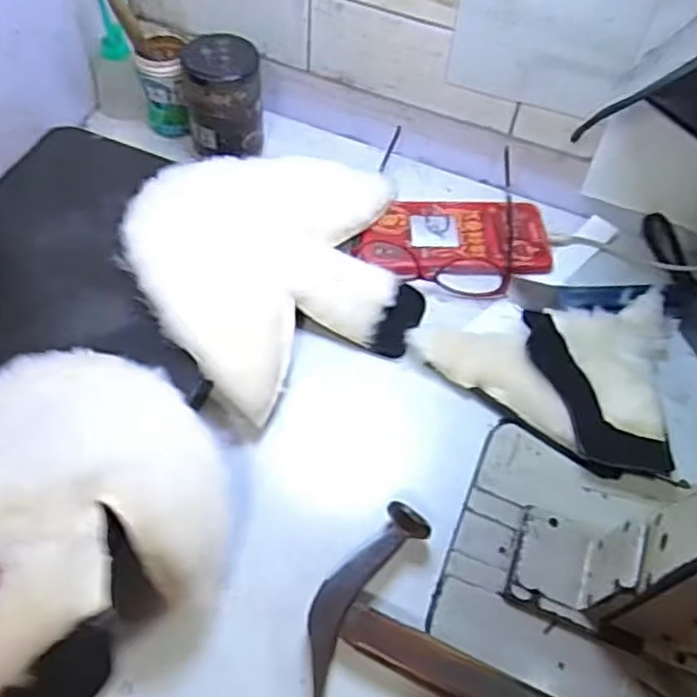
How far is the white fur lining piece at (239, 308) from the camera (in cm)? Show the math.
Endpoints: (136, 281), (399, 281)
Actual span ≈ 20.7 cm
Span in the image = 399 - 136 = 263 px
Focal length ≈ 680 px
Depth = focal length * actual span / span in the image = 680 * 20.7 / 263 = 53.5 cm
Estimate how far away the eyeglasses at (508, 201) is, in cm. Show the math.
Endpoints: (505, 146), (505, 293)
Actual span ≈ 12.5 cm
Span in the image = 293 - 146 = 147 px
Depth = focal length * actual span / span in the image = 680 * 12.5 / 147 = 57.8 cm
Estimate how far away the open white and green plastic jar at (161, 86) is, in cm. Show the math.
Endpoints: (157, 35), (165, 137)
Actual span ≈ 9.2 cm
Span in the image = sqrt((165 - 157)^2 + (137 - 35)^2) = 102 px
Depth = focal length * actual span / span in the image = 680 * 9.2 / 102 = 61.3 cm
